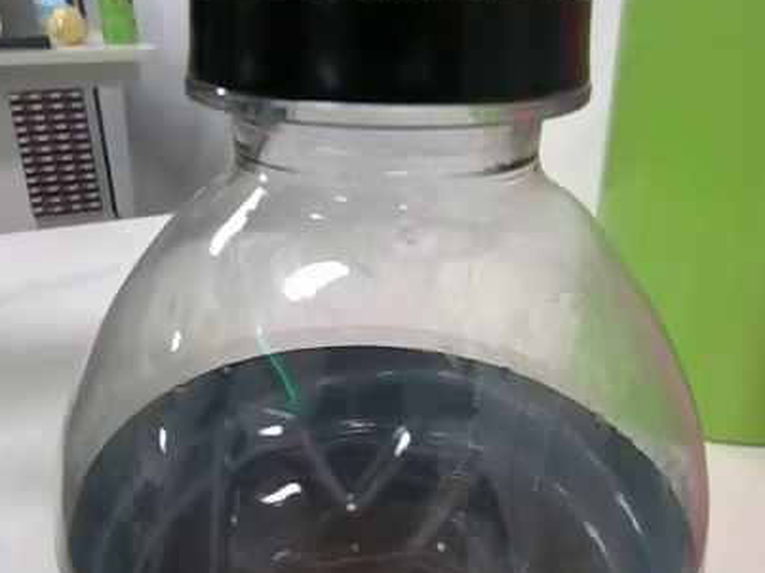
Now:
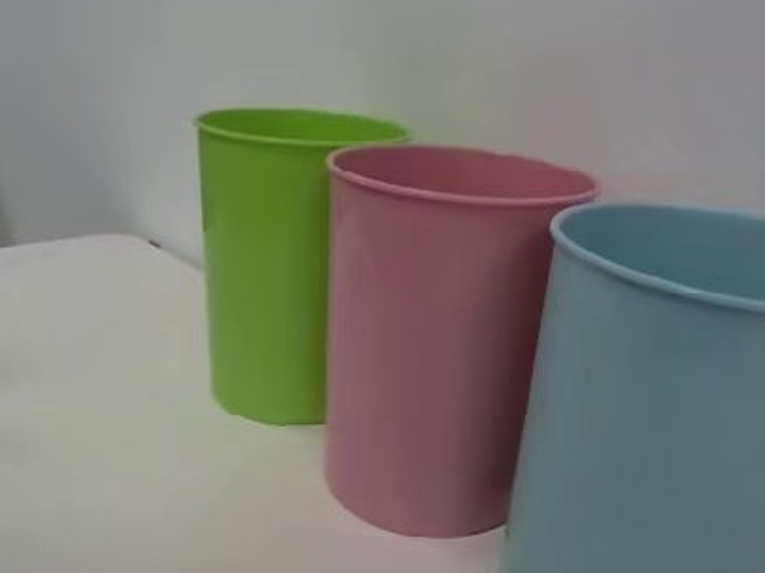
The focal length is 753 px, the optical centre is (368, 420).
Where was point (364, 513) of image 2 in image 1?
out of view
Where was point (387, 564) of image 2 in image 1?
out of view
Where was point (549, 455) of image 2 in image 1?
out of view
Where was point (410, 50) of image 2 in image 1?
out of view
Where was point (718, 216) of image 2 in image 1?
out of view
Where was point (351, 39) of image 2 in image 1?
out of view
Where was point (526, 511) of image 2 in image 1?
out of view
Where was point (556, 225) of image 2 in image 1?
out of view
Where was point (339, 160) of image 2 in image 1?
out of view
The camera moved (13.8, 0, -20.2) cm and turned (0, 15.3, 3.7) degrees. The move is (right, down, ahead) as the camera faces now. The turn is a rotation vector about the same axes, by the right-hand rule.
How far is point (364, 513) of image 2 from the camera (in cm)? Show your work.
In image 1: out of view, so can't triangulate
Estimated depth ≈ 50.3 cm
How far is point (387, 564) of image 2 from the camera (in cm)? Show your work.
In image 1: out of view, so can't triangulate
Estimated depth ≈ 46.4 cm
